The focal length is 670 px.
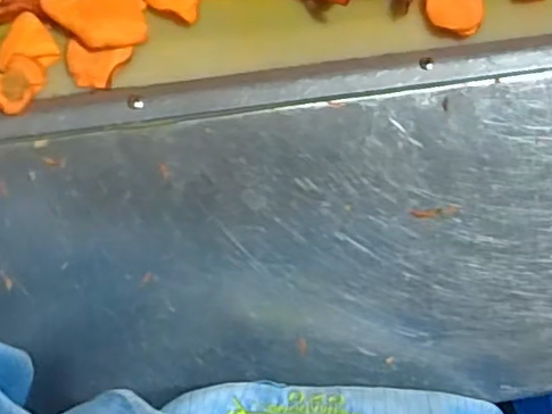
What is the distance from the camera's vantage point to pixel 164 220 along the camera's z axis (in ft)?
1.22

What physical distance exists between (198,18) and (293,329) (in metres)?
0.18

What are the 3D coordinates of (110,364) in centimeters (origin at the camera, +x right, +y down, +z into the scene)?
(-8.9, 8.4, 37.9)

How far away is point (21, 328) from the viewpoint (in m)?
0.38

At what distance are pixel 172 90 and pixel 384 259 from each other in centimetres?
15.1

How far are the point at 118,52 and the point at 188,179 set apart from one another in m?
0.08

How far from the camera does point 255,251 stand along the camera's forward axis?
1.231 ft

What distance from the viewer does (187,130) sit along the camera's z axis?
0.37 m

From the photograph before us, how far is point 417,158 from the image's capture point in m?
0.37

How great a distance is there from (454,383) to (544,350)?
0.06 m

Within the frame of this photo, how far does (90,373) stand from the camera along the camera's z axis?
1.245 ft

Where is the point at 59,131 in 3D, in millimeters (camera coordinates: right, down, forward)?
(-116, -41, 364)

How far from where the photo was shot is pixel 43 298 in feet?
1.23

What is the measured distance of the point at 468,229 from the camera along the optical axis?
0.37 m

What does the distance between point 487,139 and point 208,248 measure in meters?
0.17

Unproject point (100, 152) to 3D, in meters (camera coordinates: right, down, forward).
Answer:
(-0.094, -0.030, 0.367)

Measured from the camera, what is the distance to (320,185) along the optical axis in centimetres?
37.1

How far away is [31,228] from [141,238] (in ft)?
0.19
